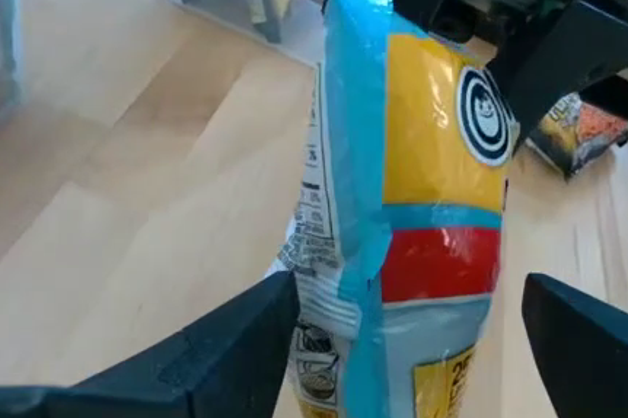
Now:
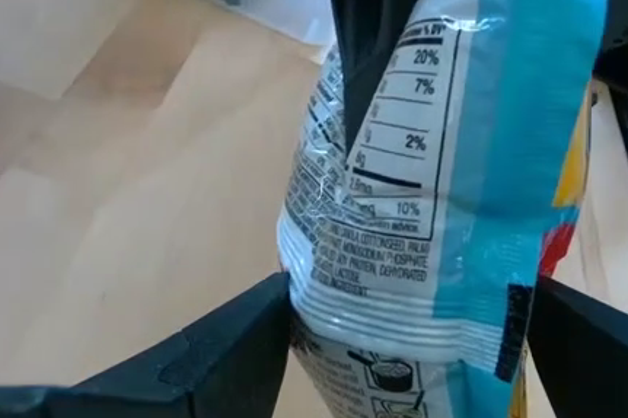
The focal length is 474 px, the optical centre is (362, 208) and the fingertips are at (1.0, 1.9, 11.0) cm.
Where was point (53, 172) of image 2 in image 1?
[104, 192]
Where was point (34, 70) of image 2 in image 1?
[93, 100]
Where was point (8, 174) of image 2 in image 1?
[63, 192]
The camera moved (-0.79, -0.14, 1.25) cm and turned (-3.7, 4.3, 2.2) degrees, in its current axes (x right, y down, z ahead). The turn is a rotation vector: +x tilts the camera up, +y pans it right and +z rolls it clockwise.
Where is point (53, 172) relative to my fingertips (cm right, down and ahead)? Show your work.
In image 1: (104, 192)
Lens distortion: small
Corrected for the turn = (104, 192) rotated by (3.7, -4.3, -2.2) degrees = (54, 171)
Shift in x = 54 - 53 = 1 px, too small to triangulate
Depth ≈ 24.1 cm
Right of the camera ≈ -15.9 cm
Down from the camera ≈ -1.9 cm
Offset = (right, down, depth) - fingertips = (-15.9, -1.9, 24.1) - (1.0, 1.9, 11.0) = (-16.9, -3.8, 13.1) cm
Would closing now pinch that exact spot? no
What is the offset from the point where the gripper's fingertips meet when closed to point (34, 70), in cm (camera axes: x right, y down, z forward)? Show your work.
In image 1: (93, 100)
Lens distortion: small
Corrected for the turn = (93, 100) rotated by (3.7, -4.3, -2.2) degrees = (34, 73)
Shift in y = 73 - 70 = 3 px, too small to triangulate
Depth ≈ 26.6 cm
Right of the camera ≈ -18.7 cm
Down from the camera ≈ -7.9 cm
Offset = (right, down, depth) - fingertips = (-18.7, -7.9, 26.6) - (1.0, 1.9, 11.0) = (-19.7, -9.8, 15.6) cm
Would closing now pinch that exact spot? no
